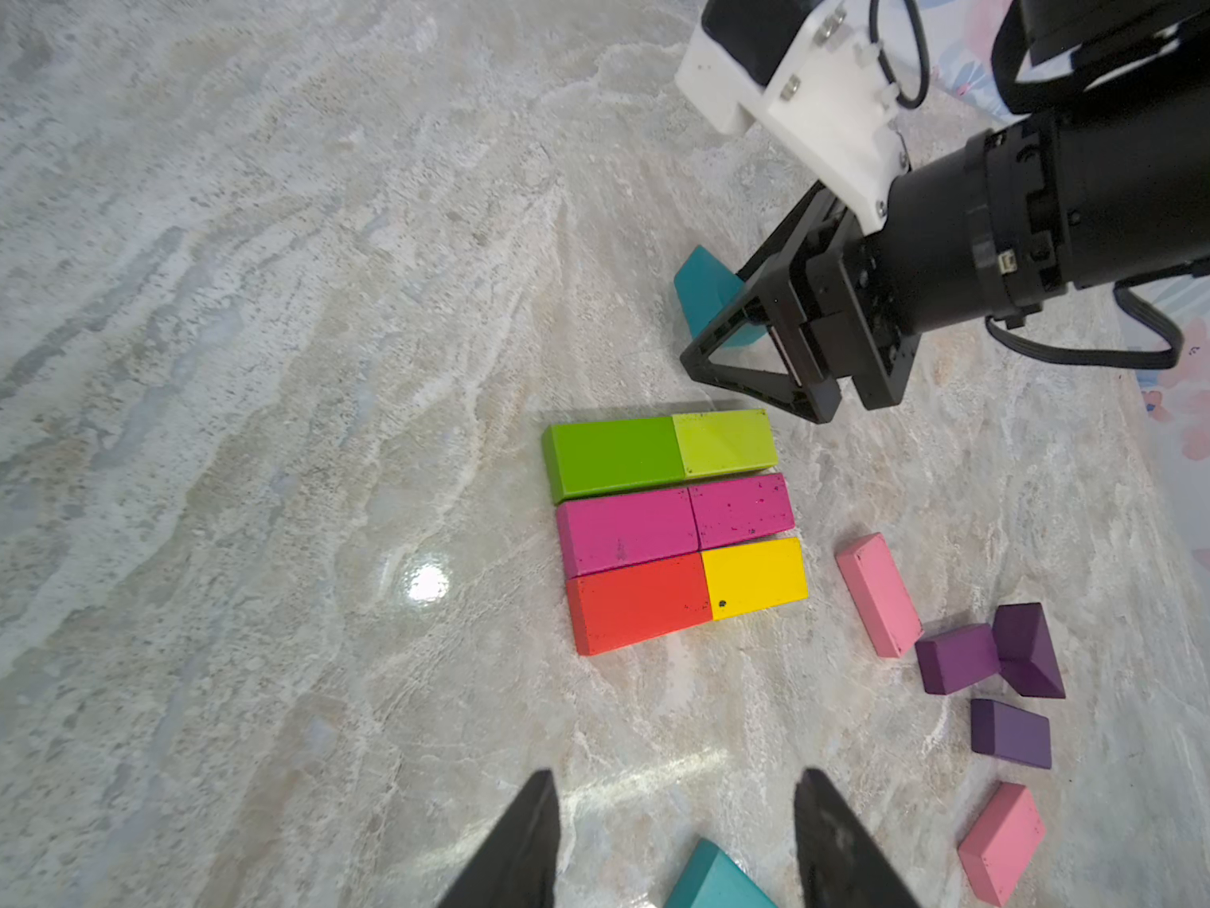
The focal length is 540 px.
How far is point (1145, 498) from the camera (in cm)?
53.6
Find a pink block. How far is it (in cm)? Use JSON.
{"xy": [997, 851], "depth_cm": 29.7}
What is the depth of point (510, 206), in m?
0.253
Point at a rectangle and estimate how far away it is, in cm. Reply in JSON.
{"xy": [742, 509], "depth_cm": 26.3}
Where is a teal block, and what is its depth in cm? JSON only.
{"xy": [720, 907], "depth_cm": 21.2}
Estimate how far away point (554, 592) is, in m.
0.223
